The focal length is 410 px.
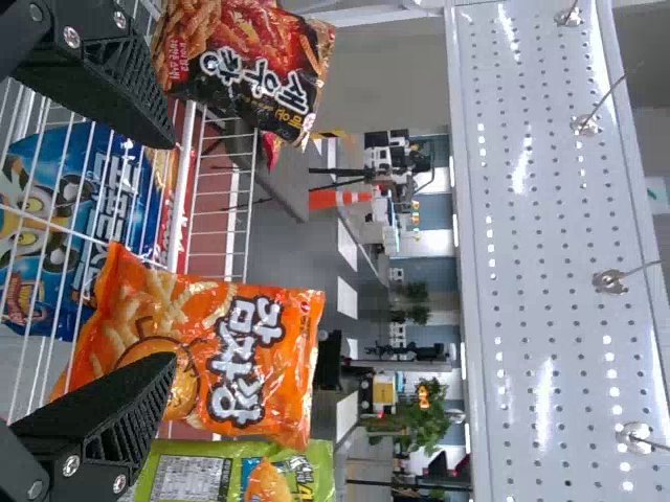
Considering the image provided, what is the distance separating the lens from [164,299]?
386 mm

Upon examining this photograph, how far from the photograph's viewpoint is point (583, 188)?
1.417 feet

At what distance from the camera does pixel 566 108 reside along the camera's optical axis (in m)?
0.461

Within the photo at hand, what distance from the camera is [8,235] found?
0.444 metres

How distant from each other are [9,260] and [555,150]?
0.599 meters

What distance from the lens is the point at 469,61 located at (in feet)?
1.627

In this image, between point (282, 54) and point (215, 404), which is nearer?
point (215, 404)

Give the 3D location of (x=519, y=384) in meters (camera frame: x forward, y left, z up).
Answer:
(0.397, -0.174, -0.132)

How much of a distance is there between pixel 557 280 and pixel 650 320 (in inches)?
3.48

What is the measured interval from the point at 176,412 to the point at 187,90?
0.344 m

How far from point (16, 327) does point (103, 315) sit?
0.135 meters

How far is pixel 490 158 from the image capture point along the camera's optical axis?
46.0 centimetres

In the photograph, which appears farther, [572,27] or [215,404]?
[572,27]

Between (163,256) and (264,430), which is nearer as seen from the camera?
(264,430)

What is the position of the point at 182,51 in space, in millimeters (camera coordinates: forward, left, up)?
(461, 177, 223)

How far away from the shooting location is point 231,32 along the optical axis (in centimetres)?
47.6

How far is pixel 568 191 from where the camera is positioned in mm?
435

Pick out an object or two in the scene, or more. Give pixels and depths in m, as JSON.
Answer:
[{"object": "pegboard panel", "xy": [556, 209], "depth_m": 0.432}]
